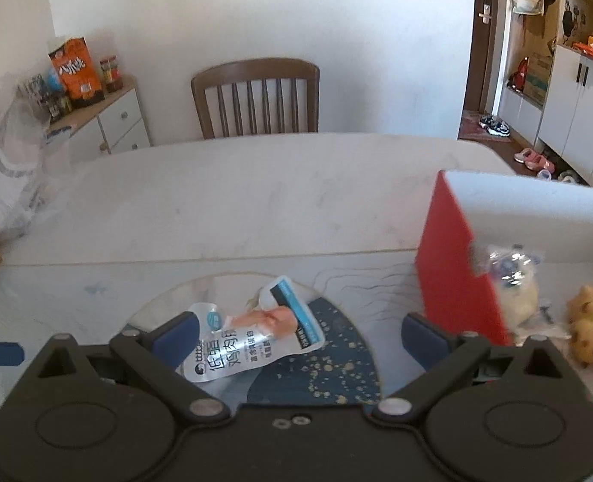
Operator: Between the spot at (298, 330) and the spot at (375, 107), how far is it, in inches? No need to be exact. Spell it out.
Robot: forty-four inches
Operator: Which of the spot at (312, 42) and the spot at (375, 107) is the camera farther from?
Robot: the spot at (375, 107)
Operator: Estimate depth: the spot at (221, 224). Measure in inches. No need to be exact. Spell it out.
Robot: fifteen inches
